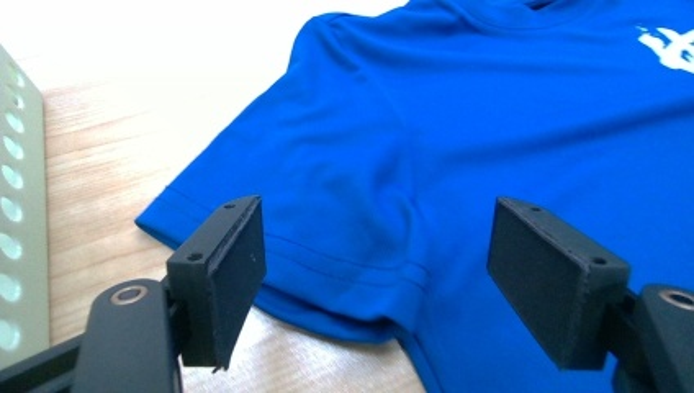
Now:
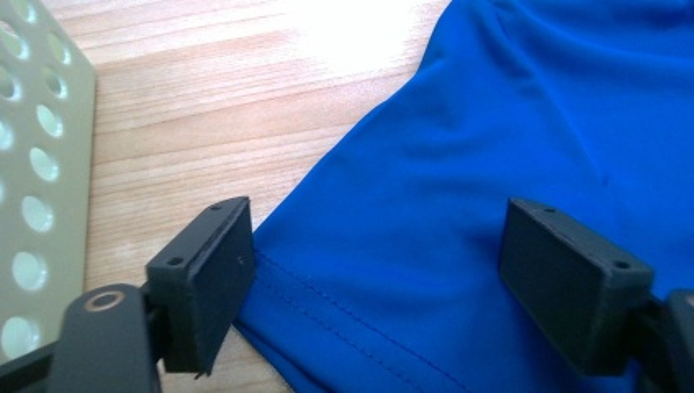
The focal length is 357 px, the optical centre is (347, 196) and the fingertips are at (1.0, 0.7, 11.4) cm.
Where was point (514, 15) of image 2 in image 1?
[345, 32]
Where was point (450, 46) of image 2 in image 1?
[307, 56]
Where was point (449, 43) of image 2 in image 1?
[306, 54]
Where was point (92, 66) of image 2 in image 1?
[39, 91]
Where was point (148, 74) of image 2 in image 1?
[85, 93]
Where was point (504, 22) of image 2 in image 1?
[339, 37]
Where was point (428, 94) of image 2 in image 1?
[293, 88]
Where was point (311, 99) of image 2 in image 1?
[207, 100]
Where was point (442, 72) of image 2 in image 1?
[303, 74]
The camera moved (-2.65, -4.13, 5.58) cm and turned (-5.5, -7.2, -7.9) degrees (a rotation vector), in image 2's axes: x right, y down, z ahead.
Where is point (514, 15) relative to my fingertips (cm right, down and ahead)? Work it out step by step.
In image 1: (345, 32)
Lens distortion: small
With the camera's turn undone = (345, 32) rotated by (5.5, 7.2, 7.9) degrees = (418, -9)
Disparity in x = 418 - 514 = -96 px
Pixels from centre = 418 - 347 = 71 px
Depth = (focal length * move right - pixels from centre * move ahead) / disparity = (357 * (-2.65) - 71 * 5.58) / (-96) = (-946.05 - 396.18) / (-96) = -1342.23 / (-96) = 14.0 cm
Right of the camera ~ 6.7 cm
Down from the camera ~ -7.2 cm
Offset = (right, down, depth) - fingertips = (6.7, -7.2, 14.0) - (1.0, 0.7, 11.4) = (5.7, -7.9, 2.6) cm
Between the fingers? no
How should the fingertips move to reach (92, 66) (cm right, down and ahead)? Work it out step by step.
In image 1: (39, 91)
Lens distortion: small
With the camera's turn undone = (39, 91) rotated by (5.5, 7.2, 7.9) degrees = (118, 27)
Disparity in y = 27 - 66 = -39 px
Pixels from centre = 27 - 196 = -169 px
Depth = (focal length * move down - pixels from centre * move ahead) / disparity = (357 * (-4.13) - (-169) * 5.58) / (-39) = (-1474.41 - (-943.02)) / (-39) = -531.39 / (-39) = 13.6 cm
Right of the camera ~ -9.9 cm
Down from the camera ~ -5.0 cm
Offset = (right, down, depth) - fingertips = (-9.9, -5.0, 13.6) - (1.0, 0.7, 11.4) = (-10.9, -5.7, 2.2) cm
Between the fingers? no
